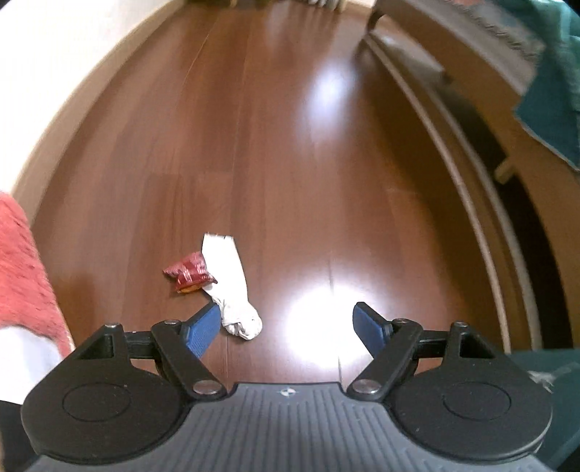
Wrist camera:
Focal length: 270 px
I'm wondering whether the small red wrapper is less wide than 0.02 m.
No
